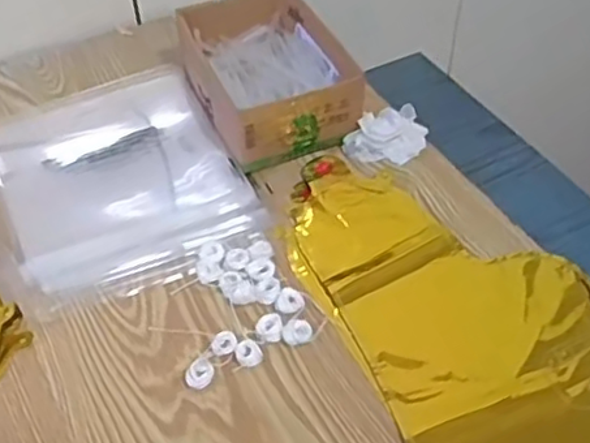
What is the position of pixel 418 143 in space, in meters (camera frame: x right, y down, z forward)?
(0.117, -0.071, 0.714)

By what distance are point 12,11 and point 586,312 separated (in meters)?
0.656

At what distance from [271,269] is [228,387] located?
113 mm

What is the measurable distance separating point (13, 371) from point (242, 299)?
7.16 inches

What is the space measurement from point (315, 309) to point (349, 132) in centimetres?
20.6

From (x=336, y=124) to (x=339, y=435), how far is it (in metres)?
0.313

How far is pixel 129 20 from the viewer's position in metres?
0.896

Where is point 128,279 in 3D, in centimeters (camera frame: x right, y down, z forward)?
(-13.8, 4.9, 60.6)

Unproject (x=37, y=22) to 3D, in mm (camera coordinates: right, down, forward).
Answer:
(-286, -217, 842)

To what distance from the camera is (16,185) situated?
683 mm

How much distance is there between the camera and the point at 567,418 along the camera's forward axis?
0.504 m

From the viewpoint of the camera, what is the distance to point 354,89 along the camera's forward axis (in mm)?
693

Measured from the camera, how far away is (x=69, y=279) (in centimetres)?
60.4

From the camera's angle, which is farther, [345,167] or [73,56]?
[73,56]

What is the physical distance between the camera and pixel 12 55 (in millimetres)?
849

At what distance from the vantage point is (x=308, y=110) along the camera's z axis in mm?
685

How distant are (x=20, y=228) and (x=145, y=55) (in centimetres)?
29.4

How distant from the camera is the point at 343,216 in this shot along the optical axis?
651 millimetres

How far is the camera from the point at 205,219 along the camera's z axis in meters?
0.651
